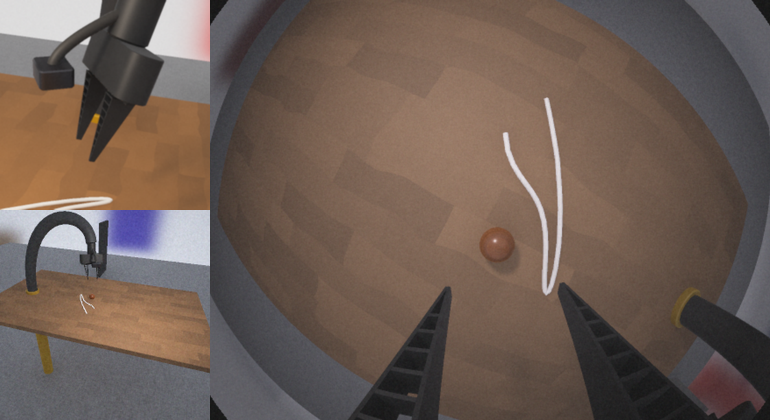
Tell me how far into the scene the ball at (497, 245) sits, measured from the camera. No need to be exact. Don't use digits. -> Two hundred twelve millimetres
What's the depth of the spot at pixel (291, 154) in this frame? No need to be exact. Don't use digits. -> Two hundred thirty-three millimetres
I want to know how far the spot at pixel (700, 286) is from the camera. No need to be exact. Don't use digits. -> Two hundred seventy-three millimetres
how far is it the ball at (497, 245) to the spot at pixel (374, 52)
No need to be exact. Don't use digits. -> Three hundred forty-two millimetres
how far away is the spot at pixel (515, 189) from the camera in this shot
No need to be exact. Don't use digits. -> Two hundred forty-eight millimetres
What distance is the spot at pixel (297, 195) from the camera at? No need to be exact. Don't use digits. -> Two hundred thirty-nine millimetres
